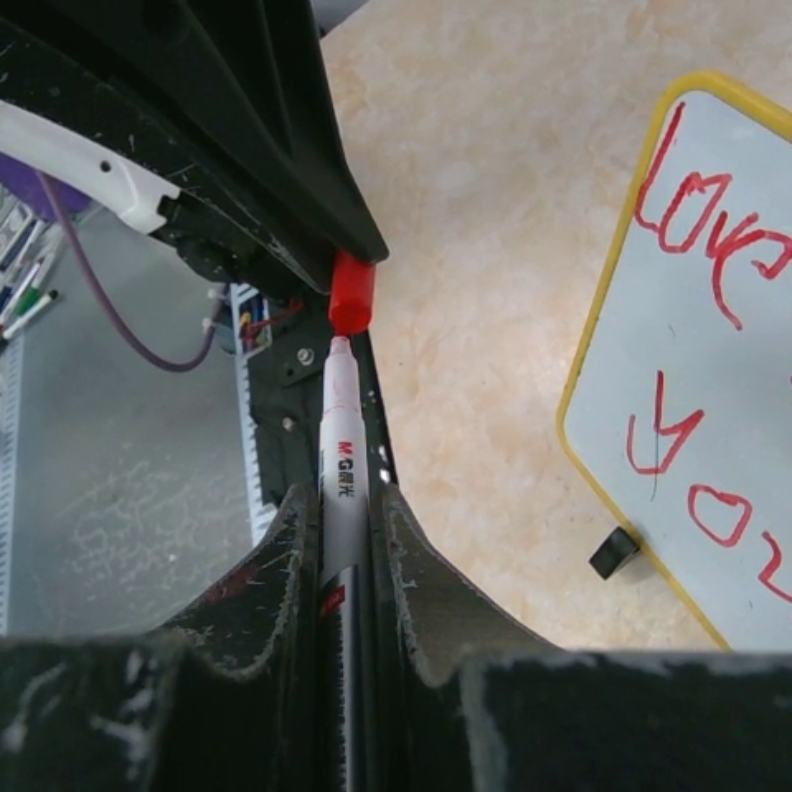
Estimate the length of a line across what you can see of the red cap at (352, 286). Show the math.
Physical span: about 2.1 cm
Edge pixels: (347, 336), (356, 259)
Span in pixels = sqrt((356 - 347)^2 + (336 - 259)^2) = 78 px
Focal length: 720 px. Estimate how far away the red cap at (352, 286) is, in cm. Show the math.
Distance = focal length * physical span / span in pixels = 720 * 2.1 / 78 = 19.4 cm
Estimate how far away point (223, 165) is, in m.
0.168
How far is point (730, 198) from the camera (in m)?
0.245
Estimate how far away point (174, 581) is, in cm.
58.2
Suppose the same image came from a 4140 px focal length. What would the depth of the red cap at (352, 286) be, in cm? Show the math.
Distance = focal length * physical span / span in pixels = 4140 * 2.1 / 78 = 111.5 cm
